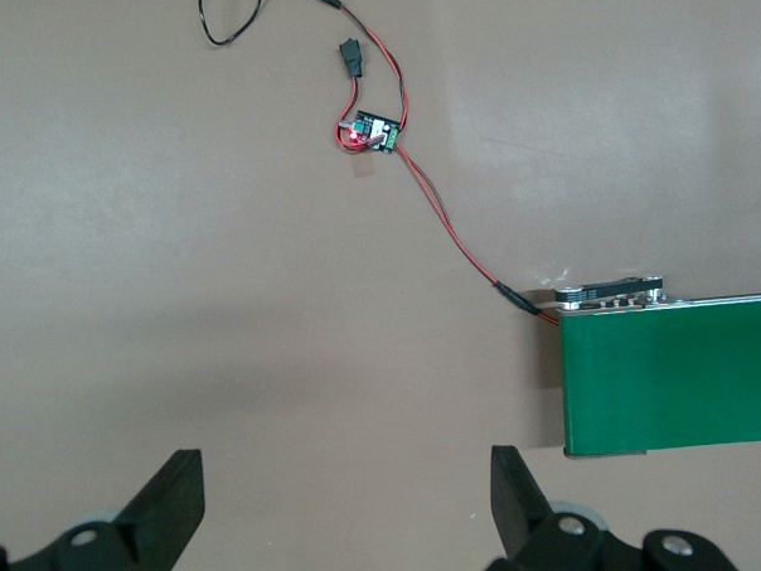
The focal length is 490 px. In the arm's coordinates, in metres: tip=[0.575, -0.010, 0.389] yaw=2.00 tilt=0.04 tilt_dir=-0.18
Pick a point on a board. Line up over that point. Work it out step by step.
Board: pixel (374, 132)
Where the gripper would land: (379, 287)
Error right in the picture ≈ -0.002 m
Error up in the picture ≈ 0.170 m
Picture right, in the arm's axes = (cos(yaw), sin(yaw)) = (cos(2.00), sin(2.00)) = (-0.416, 0.909)
Picture up, in the arm's axes = (-sin(yaw), cos(yaw)) = (-0.909, -0.416)
Move = error right * picture right + error up * picture up = -0.002 * (-0.416, 0.909) + 0.170 * (-0.909, -0.416) = (-0.154, -0.073) m
New position = tip + move = (0.575, -0.010) + (-0.154, -0.073) = (0.421, -0.083) m
Distance to move = sqrt((-0.154)^2 + (-0.073)^2) = 0.170 m
Lined up to begin with (within 0.02 m)? 0.170 >= 0.02, so no
